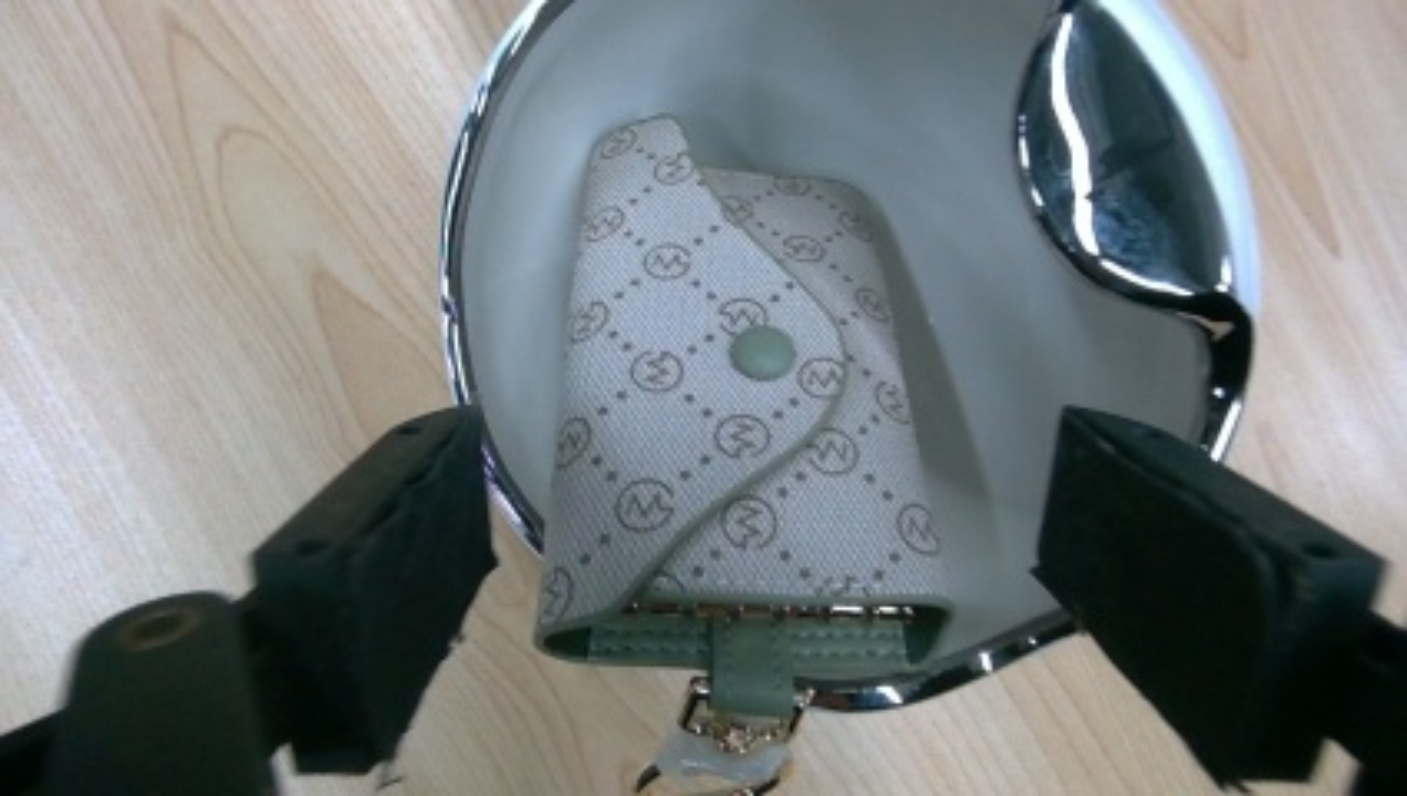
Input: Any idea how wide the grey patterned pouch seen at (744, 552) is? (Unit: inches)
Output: 2.3
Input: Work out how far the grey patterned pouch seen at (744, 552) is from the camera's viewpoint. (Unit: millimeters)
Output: 105
